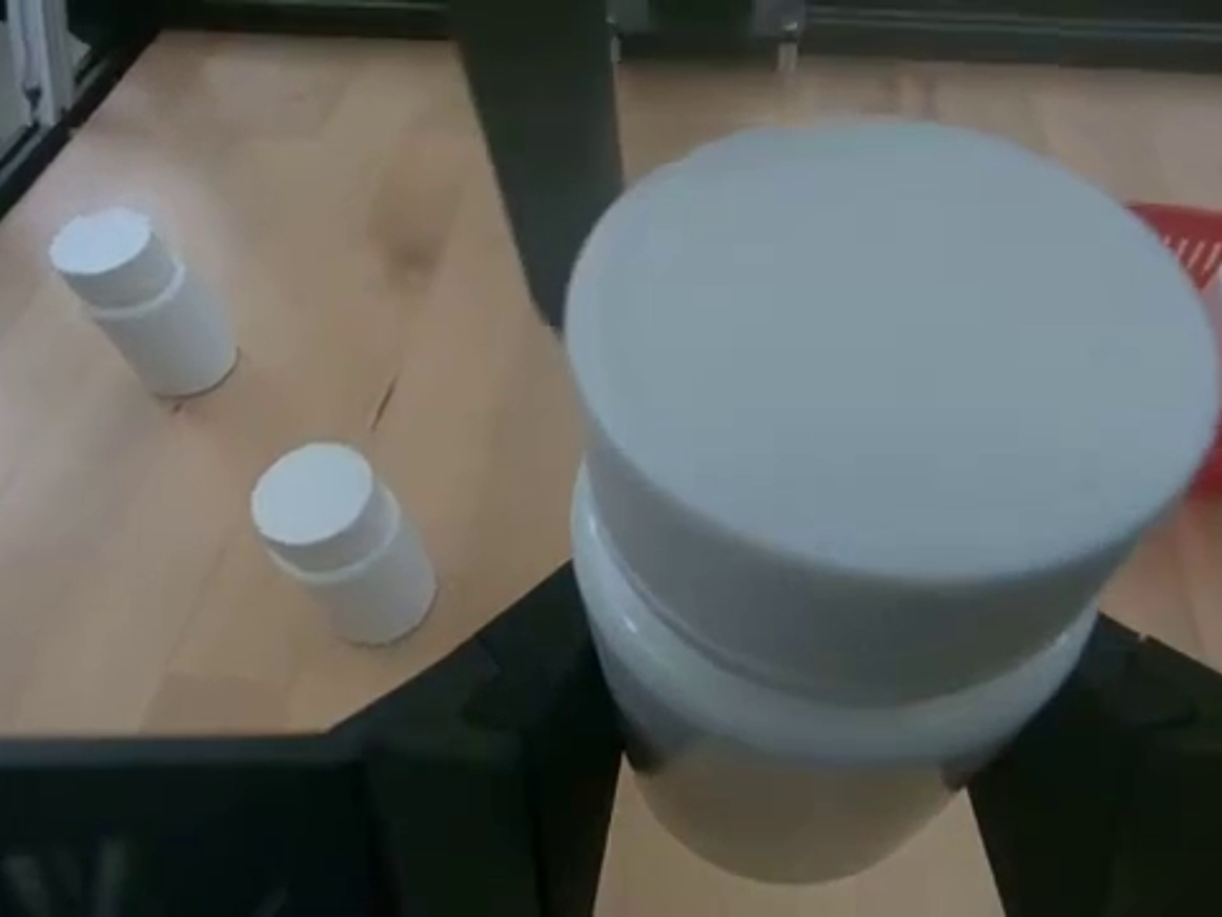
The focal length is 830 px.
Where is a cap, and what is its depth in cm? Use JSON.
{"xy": [113, 258], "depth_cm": 30.6}
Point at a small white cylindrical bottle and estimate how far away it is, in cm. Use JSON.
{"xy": [159, 314], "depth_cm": 32.6}
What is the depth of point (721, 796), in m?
0.074
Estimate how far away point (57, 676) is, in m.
0.287
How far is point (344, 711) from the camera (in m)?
0.280
